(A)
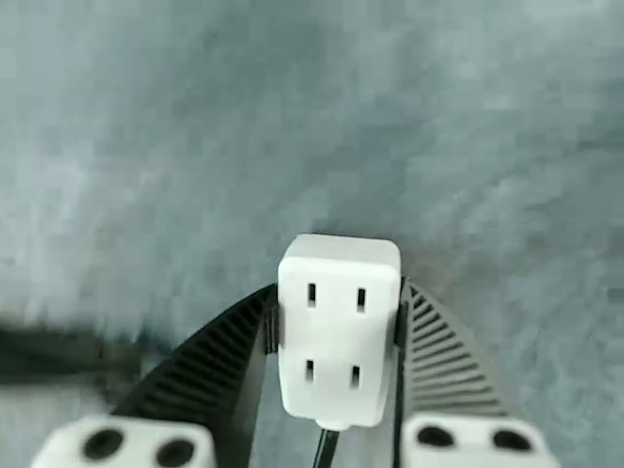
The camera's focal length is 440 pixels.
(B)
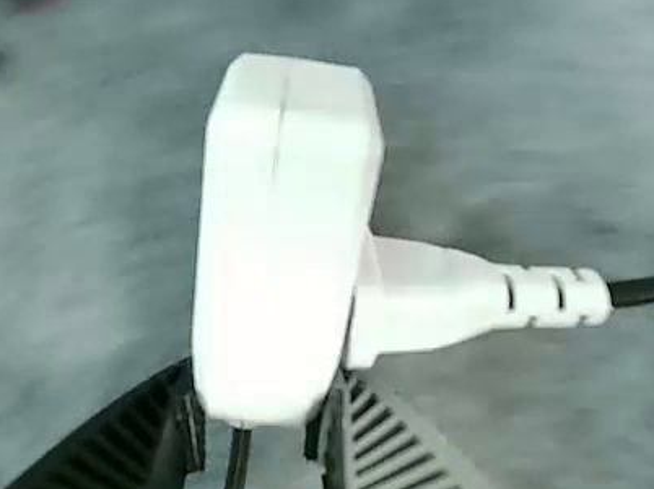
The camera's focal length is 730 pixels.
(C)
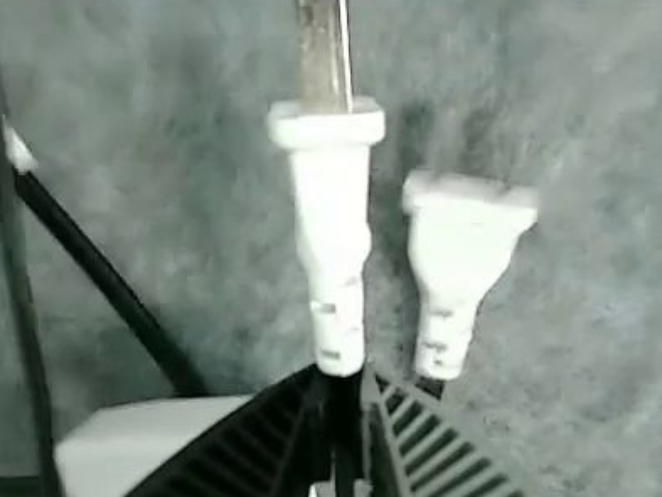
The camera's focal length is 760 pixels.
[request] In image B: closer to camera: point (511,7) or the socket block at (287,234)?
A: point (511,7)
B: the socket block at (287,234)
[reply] B
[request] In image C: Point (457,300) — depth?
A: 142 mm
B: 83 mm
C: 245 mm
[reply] A
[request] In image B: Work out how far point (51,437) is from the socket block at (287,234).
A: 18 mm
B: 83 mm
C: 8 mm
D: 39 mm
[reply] B
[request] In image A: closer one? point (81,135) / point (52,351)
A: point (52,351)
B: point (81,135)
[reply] B
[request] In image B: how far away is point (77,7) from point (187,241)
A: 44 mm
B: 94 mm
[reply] A
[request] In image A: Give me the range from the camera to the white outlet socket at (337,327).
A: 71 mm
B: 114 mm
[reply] B
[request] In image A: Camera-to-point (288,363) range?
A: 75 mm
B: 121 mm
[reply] B
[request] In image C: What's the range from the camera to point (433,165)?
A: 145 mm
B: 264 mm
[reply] A
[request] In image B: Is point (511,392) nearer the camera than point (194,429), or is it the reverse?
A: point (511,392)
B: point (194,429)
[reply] B
